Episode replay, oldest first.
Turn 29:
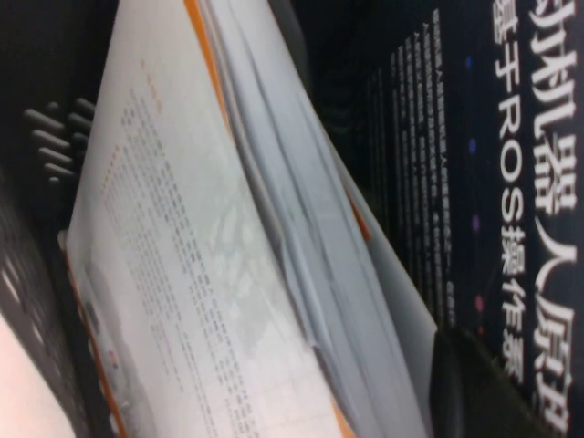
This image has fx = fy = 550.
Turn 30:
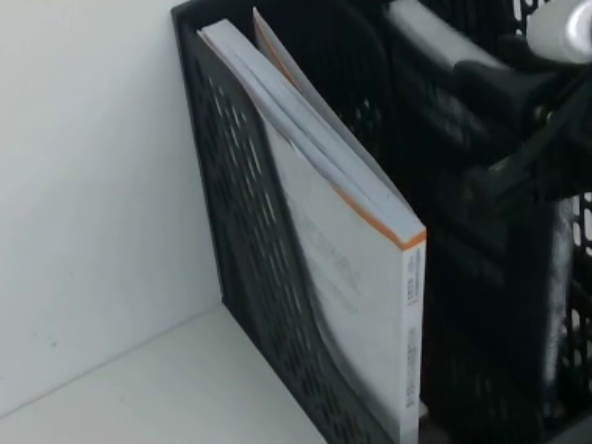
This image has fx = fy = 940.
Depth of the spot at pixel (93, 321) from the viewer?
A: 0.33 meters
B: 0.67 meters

B

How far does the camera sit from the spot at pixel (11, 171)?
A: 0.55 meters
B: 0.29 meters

A

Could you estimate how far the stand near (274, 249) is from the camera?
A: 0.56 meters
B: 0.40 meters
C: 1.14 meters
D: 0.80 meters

A

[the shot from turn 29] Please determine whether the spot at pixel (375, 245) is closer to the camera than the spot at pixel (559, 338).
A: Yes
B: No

B

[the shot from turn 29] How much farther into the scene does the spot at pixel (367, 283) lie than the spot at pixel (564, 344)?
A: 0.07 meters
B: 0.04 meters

B

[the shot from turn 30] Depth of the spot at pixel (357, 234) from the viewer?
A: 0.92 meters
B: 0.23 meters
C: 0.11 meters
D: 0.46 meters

D

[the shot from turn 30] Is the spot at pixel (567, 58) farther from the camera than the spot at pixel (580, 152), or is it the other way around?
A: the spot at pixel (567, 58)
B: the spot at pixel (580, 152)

B

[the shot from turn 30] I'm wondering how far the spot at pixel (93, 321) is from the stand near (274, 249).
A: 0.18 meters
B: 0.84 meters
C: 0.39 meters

A

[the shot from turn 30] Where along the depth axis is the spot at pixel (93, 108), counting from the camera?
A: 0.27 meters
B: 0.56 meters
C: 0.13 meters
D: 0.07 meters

B

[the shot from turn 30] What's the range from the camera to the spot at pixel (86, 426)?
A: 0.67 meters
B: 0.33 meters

A

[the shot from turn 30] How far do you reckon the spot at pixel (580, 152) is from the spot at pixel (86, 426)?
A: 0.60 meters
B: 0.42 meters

B

